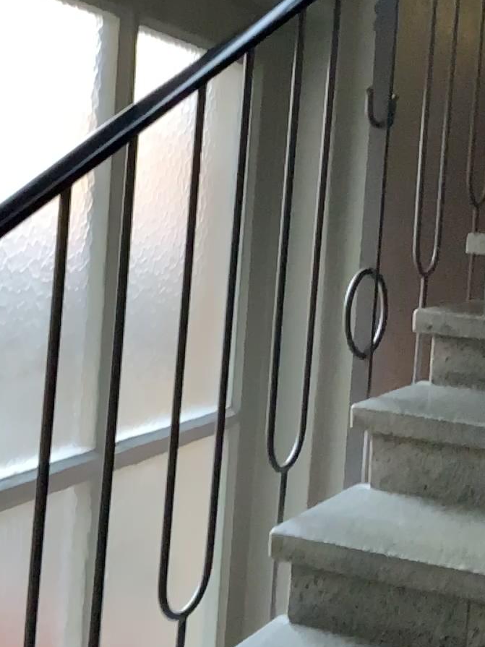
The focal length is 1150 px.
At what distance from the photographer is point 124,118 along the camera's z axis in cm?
144

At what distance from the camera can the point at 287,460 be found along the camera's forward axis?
2.03 meters

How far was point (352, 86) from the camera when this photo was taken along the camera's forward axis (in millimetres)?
2746

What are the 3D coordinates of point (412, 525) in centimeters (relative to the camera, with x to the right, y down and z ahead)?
(29, 35, 197)

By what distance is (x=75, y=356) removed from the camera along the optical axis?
1.86m

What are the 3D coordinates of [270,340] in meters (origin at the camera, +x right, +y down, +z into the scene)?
(0.05, 0.03, 1.98)

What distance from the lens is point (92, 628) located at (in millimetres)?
1556

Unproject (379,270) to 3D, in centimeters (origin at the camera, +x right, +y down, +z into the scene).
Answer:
(29, -11, 239)

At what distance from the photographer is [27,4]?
1.92m

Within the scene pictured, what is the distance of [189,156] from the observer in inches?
67.2

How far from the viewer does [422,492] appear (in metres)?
2.11

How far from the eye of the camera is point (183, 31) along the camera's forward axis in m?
2.35

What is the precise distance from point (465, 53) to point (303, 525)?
1339 mm
